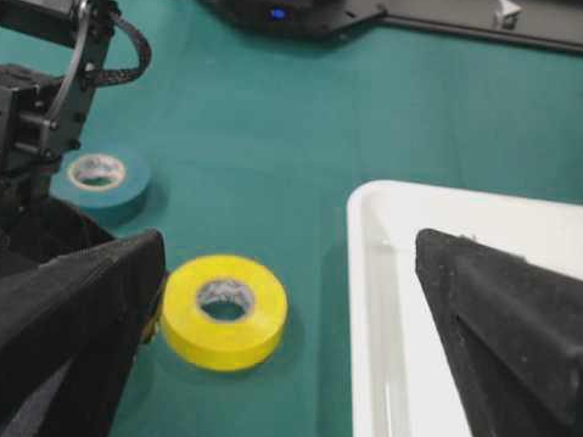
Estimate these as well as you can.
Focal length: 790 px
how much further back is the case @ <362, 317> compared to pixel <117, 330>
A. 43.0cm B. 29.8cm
B.
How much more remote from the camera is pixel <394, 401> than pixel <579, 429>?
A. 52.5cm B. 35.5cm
B.
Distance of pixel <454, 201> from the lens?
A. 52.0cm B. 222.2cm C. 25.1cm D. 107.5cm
A.
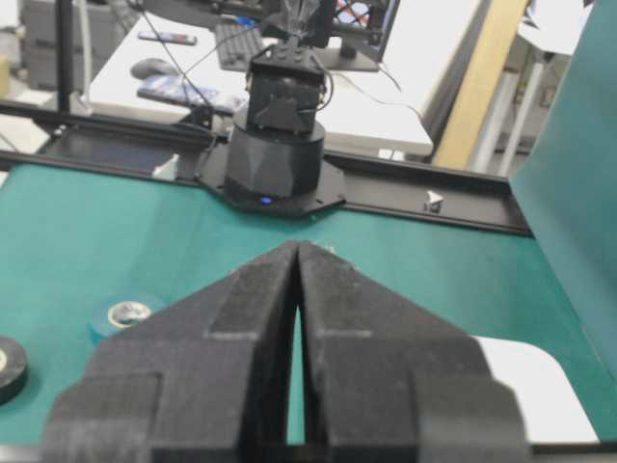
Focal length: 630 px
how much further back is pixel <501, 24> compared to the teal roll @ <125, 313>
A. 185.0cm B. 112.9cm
A.
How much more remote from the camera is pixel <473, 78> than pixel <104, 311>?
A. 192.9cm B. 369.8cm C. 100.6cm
A.
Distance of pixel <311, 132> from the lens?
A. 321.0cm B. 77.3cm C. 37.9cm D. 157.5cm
B.
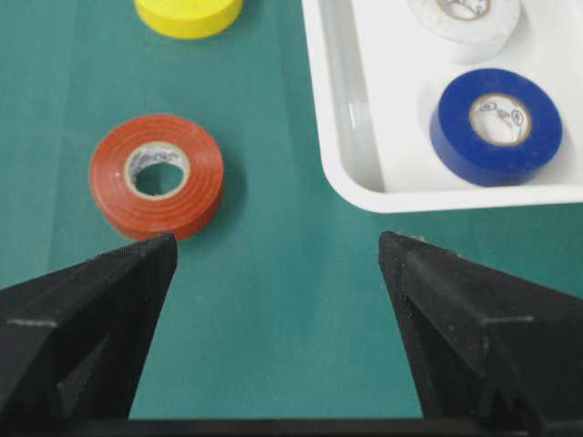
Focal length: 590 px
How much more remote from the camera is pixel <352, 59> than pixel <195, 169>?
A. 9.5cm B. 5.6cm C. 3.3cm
B.
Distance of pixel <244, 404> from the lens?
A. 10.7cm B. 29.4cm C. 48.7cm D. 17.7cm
B.
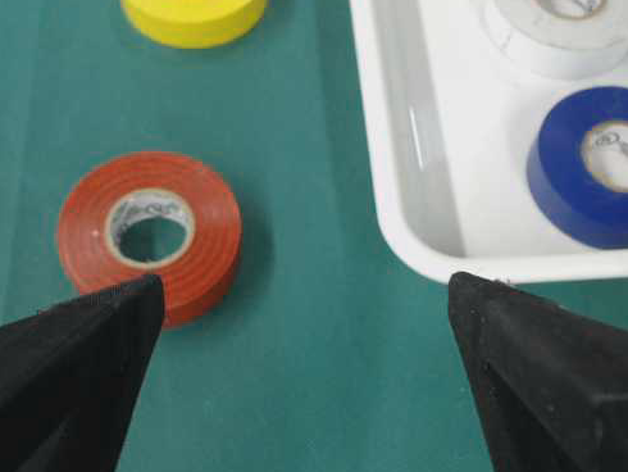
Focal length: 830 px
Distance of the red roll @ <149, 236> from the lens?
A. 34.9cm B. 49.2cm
A.
